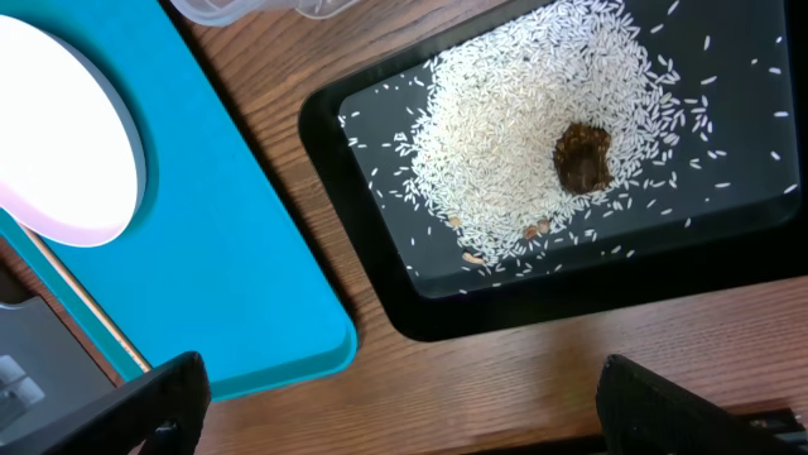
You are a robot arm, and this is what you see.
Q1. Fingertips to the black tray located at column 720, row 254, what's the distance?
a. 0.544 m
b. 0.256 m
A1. b. 0.256 m

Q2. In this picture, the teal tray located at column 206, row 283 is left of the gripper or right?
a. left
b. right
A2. a. left

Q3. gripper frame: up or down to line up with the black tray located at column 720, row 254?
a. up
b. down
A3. b. down

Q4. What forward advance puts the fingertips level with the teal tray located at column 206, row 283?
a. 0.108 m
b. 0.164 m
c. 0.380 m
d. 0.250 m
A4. d. 0.250 m

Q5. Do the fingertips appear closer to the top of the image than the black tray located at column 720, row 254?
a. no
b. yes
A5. a. no

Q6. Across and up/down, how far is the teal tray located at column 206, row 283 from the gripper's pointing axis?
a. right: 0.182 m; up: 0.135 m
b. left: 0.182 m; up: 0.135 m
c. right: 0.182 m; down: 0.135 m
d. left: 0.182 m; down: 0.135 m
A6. d. left: 0.182 m; down: 0.135 m

